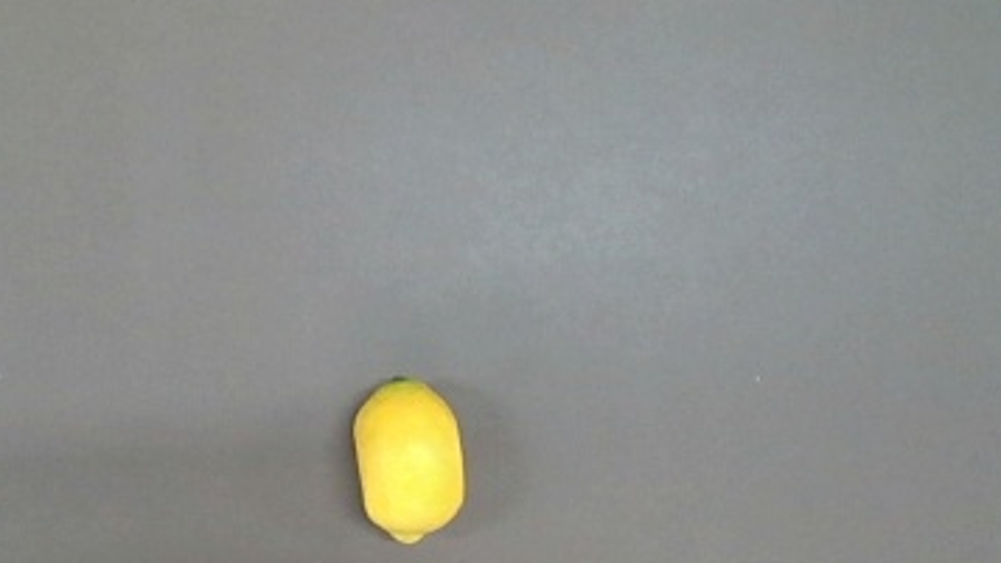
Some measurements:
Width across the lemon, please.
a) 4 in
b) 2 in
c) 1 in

b)

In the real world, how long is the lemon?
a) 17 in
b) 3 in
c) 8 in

b)

